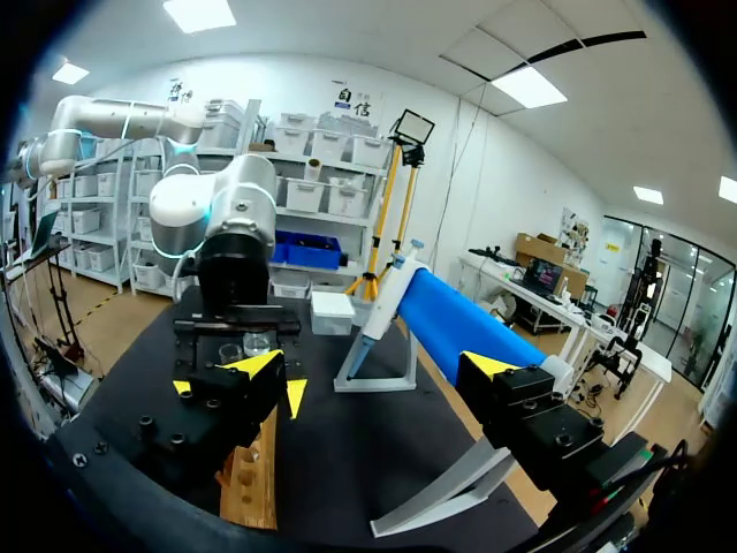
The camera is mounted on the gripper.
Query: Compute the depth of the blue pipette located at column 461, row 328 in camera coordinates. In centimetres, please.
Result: Approximately 21 cm
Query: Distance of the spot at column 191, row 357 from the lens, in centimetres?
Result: Approximately 16 cm
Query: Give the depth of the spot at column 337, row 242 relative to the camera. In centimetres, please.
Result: Approximately 222 cm
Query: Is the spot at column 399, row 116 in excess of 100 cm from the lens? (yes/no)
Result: Yes
